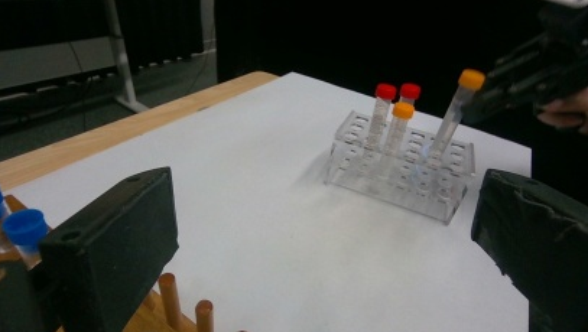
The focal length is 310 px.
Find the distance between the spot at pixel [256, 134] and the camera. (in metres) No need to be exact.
It's roughly 0.49 m from the lens.
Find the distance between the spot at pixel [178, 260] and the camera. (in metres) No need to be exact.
It's roughly 0.29 m from the lens.
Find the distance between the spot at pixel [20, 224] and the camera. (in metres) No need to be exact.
It's roughly 0.16 m from the lens.
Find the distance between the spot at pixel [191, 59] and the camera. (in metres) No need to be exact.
It's roughly 2.61 m from the lens.
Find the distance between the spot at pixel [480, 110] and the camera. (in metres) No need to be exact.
It's roughly 0.31 m from the lens.
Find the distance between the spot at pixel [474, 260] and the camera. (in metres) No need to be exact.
It's roughly 0.32 m from the lens.
